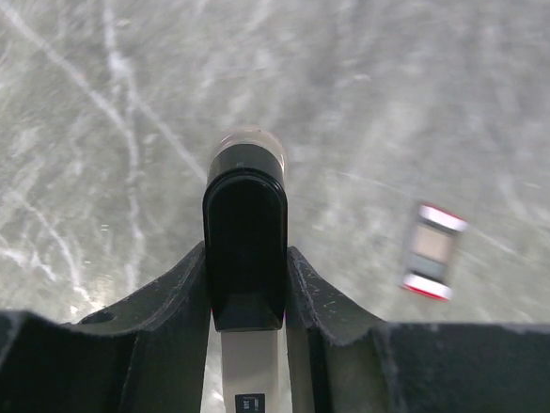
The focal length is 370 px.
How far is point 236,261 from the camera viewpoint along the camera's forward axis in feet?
0.40

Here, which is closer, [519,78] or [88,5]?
[88,5]

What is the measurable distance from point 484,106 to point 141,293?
1.148ft

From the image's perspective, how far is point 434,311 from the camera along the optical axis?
300 millimetres

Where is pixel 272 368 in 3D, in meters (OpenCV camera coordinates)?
(-0.001, 0.066, 0.149)

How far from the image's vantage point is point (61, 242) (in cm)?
22.9

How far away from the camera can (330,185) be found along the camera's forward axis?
0.28m

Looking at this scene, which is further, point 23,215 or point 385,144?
point 385,144

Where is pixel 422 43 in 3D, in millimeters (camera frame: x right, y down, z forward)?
(129, -143, 324)

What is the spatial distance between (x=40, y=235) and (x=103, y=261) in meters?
0.04

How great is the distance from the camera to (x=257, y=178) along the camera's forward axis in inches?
4.46

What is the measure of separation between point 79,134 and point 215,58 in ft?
0.36

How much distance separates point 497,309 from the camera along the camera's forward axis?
318 millimetres

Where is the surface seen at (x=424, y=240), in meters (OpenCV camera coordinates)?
(0.122, 0.028, 0.303)

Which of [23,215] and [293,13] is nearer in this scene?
[23,215]

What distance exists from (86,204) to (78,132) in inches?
1.91

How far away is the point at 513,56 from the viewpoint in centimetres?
35.3

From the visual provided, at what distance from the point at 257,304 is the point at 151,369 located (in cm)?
6.4

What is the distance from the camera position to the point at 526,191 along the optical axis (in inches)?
13.39

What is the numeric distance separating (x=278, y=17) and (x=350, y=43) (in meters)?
0.06

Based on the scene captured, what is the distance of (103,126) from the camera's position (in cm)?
24.3

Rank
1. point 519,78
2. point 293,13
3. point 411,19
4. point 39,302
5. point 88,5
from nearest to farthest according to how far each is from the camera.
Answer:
point 39,302 → point 88,5 → point 293,13 → point 411,19 → point 519,78

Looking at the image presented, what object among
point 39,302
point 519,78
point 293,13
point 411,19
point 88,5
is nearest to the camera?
point 39,302
